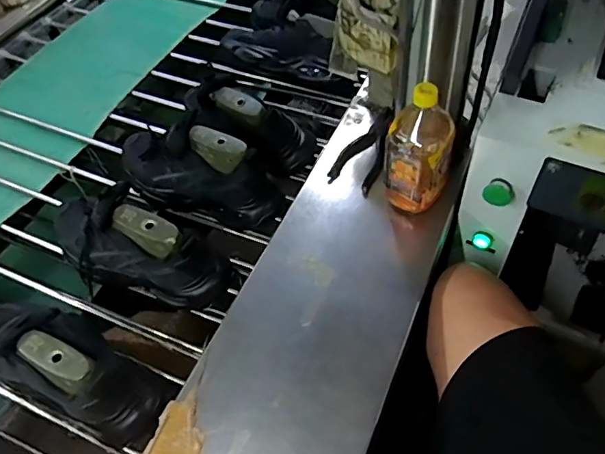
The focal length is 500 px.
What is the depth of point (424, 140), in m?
0.652
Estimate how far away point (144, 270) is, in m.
0.651
